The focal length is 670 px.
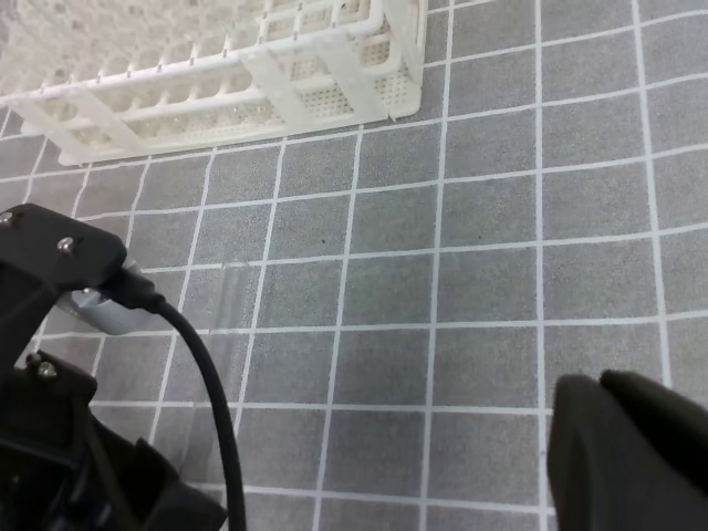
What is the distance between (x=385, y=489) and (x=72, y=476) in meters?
0.13

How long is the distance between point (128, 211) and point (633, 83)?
0.29 m

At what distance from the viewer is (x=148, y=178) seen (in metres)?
0.42

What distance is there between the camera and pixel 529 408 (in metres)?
0.28

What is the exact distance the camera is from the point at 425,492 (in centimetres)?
28.5

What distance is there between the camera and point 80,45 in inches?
14.90

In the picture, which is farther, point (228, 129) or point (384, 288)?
point (228, 129)

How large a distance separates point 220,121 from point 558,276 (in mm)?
216

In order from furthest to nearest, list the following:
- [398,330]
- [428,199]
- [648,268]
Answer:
[428,199]
[398,330]
[648,268]

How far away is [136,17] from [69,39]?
47 mm

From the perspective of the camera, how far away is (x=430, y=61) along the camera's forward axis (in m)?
0.38

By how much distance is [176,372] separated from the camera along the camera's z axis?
35.5cm

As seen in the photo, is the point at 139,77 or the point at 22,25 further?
the point at 22,25

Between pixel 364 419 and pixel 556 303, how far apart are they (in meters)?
0.10

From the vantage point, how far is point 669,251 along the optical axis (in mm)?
288

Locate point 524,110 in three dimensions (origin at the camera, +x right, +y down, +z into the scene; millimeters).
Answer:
(93, -88, 344)

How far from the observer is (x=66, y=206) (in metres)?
0.44

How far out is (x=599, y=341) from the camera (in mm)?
285

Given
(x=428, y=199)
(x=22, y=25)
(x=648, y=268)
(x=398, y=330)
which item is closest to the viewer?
(x=648, y=268)

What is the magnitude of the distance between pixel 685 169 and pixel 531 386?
0.388 feet

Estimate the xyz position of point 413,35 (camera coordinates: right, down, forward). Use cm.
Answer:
(3.8, -13.1, 35.8)

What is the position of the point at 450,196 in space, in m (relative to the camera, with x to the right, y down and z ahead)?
(0.055, -0.044, 0.339)

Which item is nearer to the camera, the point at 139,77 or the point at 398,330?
the point at 398,330
